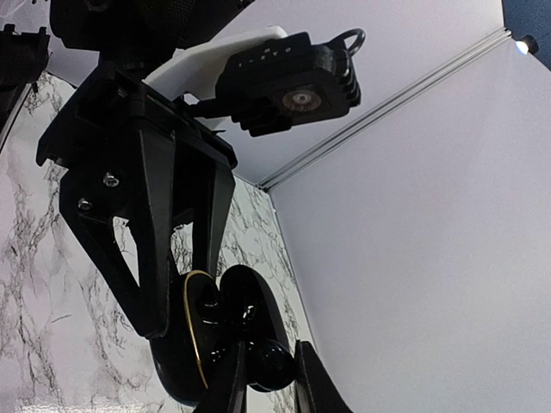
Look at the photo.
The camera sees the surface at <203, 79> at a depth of 0.124 metres.
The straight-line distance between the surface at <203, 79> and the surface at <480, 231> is 0.687 metres.
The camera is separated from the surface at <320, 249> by 0.794 metres.
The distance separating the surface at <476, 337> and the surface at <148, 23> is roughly 0.744 metres.
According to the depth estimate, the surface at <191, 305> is 0.099 metres from the camera.
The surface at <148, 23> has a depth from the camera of 0.149 metres.
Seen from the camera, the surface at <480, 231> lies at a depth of 0.560 metres.
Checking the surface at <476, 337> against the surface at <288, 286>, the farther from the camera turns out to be the surface at <288, 286>.
